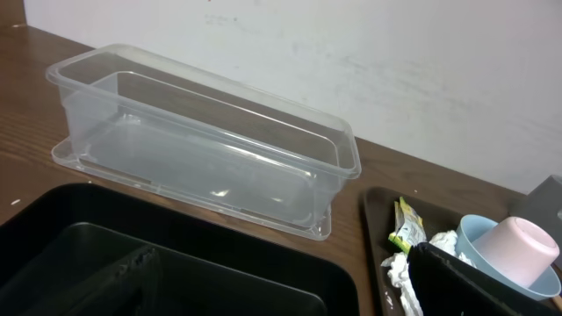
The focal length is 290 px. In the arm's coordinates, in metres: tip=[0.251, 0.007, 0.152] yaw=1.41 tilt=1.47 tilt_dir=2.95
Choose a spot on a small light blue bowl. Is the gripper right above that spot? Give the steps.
Small light blue bowl: pixel (543, 290)
Where the gripper would land: below the image
Error right in the image ≈ 0.351 m
Error up in the image ≈ 0.130 m
Image right, in the arm's axes = (cos(yaw), sin(yaw)) = (cos(1.41), sin(1.41)) = (0.160, 0.987)
Image up, in the arm's axes = (-sin(yaw), cos(yaw)) = (-0.987, 0.160)
Move = error right * image right + error up * image up = 0.351 * (0.160, 0.987) + 0.130 * (-0.987, 0.160) = (-0.072, 0.367) m
New position = tip + move = (0.251, 0.007) + (-0.072, 0.367) = (0.179, 0.374) m
Length of the move = sqrt((-0.072)^2 + 0.367^2) = 0.374 m
Lined up (within 0.02 m)? 0.374 >= 0.02, so no
